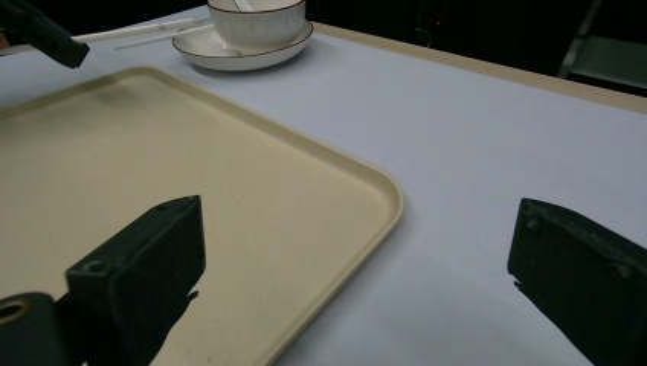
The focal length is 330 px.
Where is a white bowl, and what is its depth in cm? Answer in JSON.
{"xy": [263, 29], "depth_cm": 37.0}
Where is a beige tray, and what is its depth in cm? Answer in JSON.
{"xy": [131, 141], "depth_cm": 29.8}
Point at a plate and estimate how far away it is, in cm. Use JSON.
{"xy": [199, 55], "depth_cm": 37.8}
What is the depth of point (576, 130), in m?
0.29
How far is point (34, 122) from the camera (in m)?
0.33
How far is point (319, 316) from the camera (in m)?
0.18
